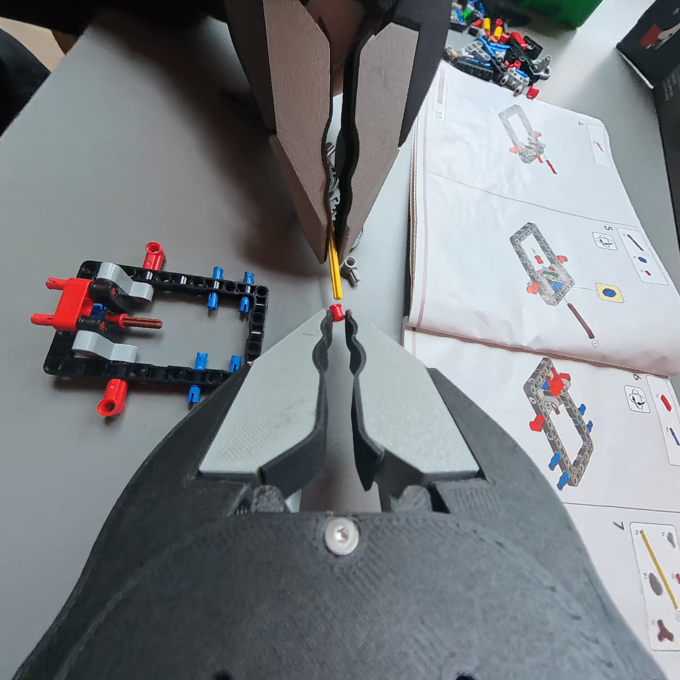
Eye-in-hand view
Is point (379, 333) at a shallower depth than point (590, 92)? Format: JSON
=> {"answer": true}
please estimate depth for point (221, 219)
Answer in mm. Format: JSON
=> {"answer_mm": 171}
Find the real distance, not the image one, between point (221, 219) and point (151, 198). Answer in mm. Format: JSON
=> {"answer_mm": 40}
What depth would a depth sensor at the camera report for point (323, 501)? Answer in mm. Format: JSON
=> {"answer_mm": 135}
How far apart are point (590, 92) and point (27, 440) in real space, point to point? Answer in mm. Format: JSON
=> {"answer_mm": 524}
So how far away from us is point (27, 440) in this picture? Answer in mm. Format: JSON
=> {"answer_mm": 121}
